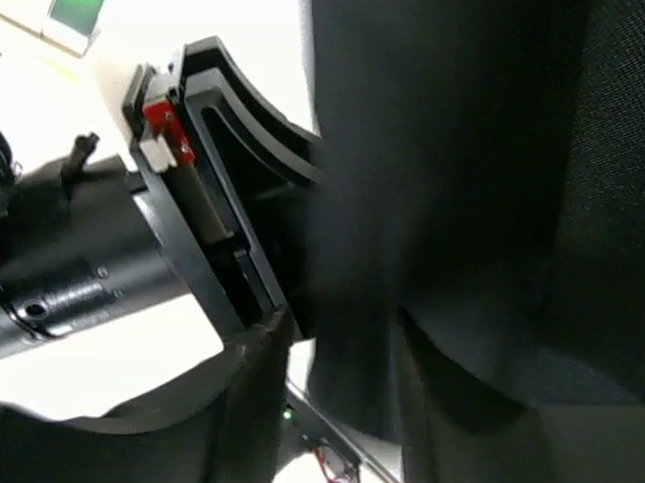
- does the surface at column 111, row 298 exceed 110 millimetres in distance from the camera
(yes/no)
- Yes.
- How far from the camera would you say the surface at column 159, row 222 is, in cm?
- Looks like 15.7 centimetres.
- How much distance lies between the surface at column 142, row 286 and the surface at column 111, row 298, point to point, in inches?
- Close to 0.5 inches.
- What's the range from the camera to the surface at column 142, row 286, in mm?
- Approximately 179 millimetres.
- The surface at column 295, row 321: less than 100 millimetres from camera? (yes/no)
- No.
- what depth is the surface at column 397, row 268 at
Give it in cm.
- 15.6 centimetres or so.
